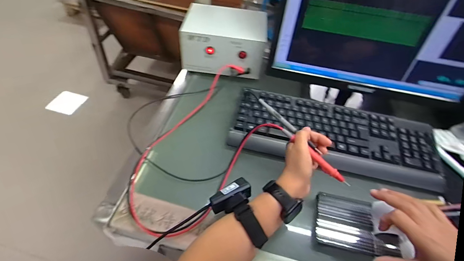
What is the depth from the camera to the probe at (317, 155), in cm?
43.5
